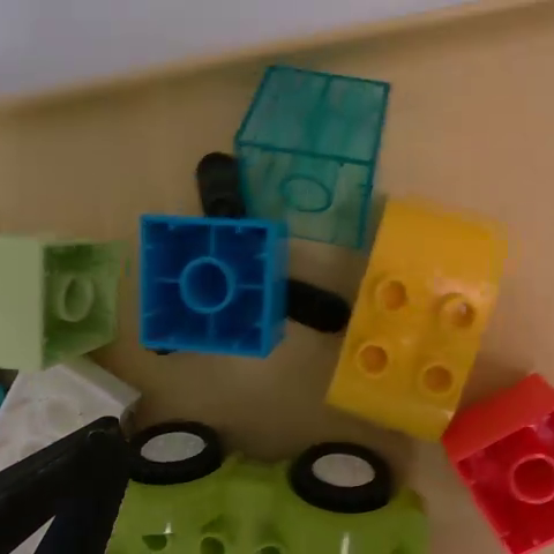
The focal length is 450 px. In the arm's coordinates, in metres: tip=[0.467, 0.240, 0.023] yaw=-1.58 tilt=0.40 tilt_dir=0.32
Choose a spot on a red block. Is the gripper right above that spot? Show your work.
Red block: at (516, 463)
Spot straight below the gripper: (355, 408)
Gap right in the picture ≈ 0.040 m
Gap up in the picture ≈ -0.012 m
Picture right, in the arm's axes = (cos(yaw), sin(yaw)) = (cos(-1.58), sin(-1.58)) = (-0.009, -1.000)
Picture up, in the arm's axes = (-sin(yaw), cos(yaw)) = (1.000, -0.009)
Move = gap right * picture right + gap up * picture up = 0.040 * (-0.009, -1.000) + (-0.012) * (1.000, -0.009) = (-0.012, -0.040) m
New position = tip + move = (0.467, 0.240) + (-0.012, -0.040) = (0.455, 0.200) m
Distance to move = sqrt((-0.012)^2 + (-0.040)^2) = 0.042 m
Lined up (within 0.02 m)? 0.042 >= 0.02, so no
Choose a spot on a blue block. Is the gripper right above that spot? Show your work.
Blue block: at (214, 285)
Spot straight below the gripper: (355, 408)
Gap right in the picture ≈ -0.034 m
Gap up in the picture ≈ 0.032 m
Picture right, in the arm's axes = (cos(yaw), sin(yaw)) = (cos(-1.58), sin(-1.58)) = (-0.009, -1.000)
Picture up, in the arm's axes = (-sin(yaw), cos(yaw)) = (1.000, -0.009)
Move = gap right * picture right + gap up * picture up = -0.034 * (-0.009, -1.000) + 0.032 * (1.000, -0.009) = (0.032, 0.034) m
New position = tip + move = (0.467, 0.240) + (0.032, 0.034) = (0.499, 0.274) m
Distance to move = sqrt(0.032^2 + 0.034^2) = 0.047 m
Lined up (within 0.02 m)? 0.047 >= 0.02, so no
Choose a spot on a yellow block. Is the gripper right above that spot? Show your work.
Yellow block: at (421, 317)
Spot straight below the gripper: (355, 408)
Gap right in the picture ≈ 0.017 m
Gap up in the picture ≈ 0.024 m
Picture right, in the arm's axes = (cos(yaw), sin(yaw)) = (cos(-1.58), sin(-1.58)) = (-0.009, -1.000)
Picture up, in the arm's axes = (-sin(yaw), cos(yaw)) = (1.000, -0.009)
Move = gap right * picture right + gap up * picture up = 0.017 * (-0.009, -1.000) + 0.024 * (1.000, -0.009) = (0.024, -0.017) m
New position = tip + move = (0.467, 0.240) + (0.024, -0.017) = (0.491, 0.223) m
Distance to move = sqrt(0.024^2 + (-0.017)^2) = 0.029 m
Lined up (within 0.02 m)? 0.029 >= 0.02, so no
